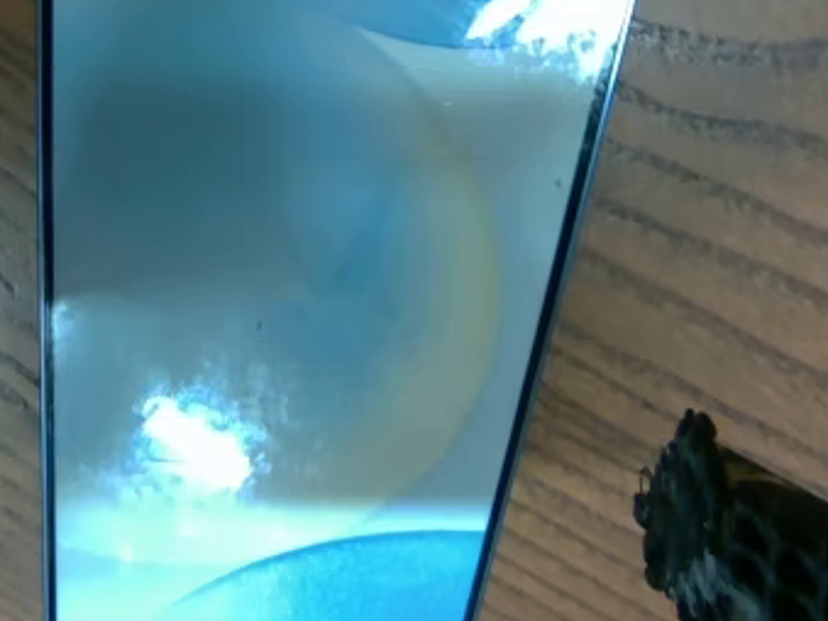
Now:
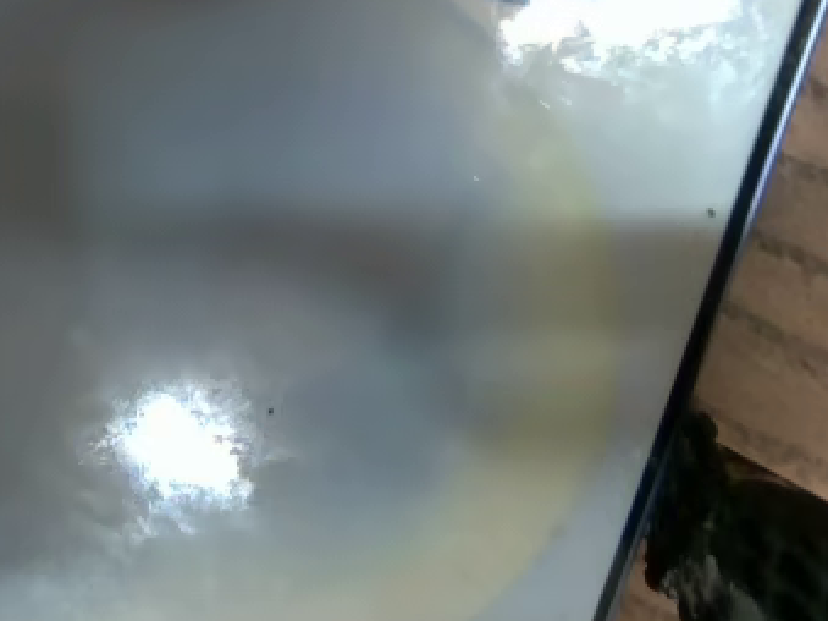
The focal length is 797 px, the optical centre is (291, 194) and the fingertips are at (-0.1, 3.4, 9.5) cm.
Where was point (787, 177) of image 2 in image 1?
[624, 161]
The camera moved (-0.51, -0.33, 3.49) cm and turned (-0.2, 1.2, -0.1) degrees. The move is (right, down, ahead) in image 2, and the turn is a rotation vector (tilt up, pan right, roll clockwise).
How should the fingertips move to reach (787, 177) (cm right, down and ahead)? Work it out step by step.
Same point in image 1: (624, 161)
Lens distortion: small
Without the rotation = (624, 161) rotated by (0.2, -1.2, 0.1) degrees = (605, 159)
Disparity in x = 605 − 787 = -182 px
Pixels from centre = 605 − 291 = 314 px
Depth = (focal length × move right − pixels from centre × move ahead) ÷ disparity = (797 × (-0.51) − 314 × 3.49) ÷ (-182) = (-406.47 − 1095.86) ÷ (-182) = -1502.33 ÷ (-182) = 8.3 cm
Right of the camera = (x − centre x) × depth ÷ focal length = (787 − 291) × 8.3 ÷ 797 = 5.2 cm
Down from the camera = (y − centre y) × depth ÷ focal length = (177 − 194) × 8.3 ÷ 797 = -0.2 cm
Offset = (right, down, depth) − fingertips = (5.2, -0.2, 8.3) − (-0.1, 3.4, 9.5) = (5.3, -3.6, -1.2) cm
Between the fingers? no
